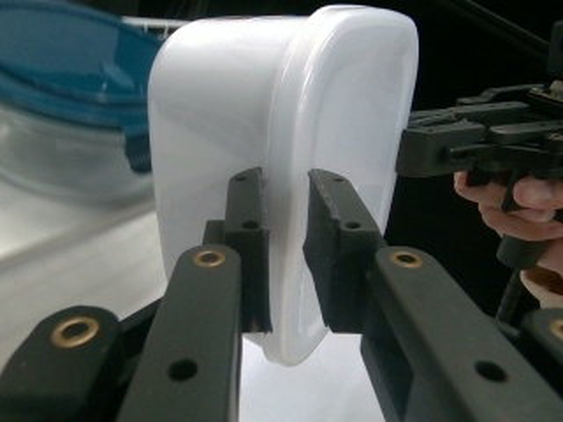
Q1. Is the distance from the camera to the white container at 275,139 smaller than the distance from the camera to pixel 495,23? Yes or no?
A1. Yes.

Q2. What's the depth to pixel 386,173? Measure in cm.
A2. The z-distance from the camera to pixel 386,173 is 20.0 cm.

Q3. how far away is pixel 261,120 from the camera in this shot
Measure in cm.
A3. Measured from the camera, pixel 261,120 is 12.6 cm away.

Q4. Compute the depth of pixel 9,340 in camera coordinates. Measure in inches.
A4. The range from the camera to pixel 9,340 is 12.4 in.

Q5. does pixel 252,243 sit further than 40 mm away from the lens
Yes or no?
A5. Yes.

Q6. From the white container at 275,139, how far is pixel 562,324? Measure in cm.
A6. The distance of the white container at 275,139 from pixel 562,324 is about 8.4 cm.

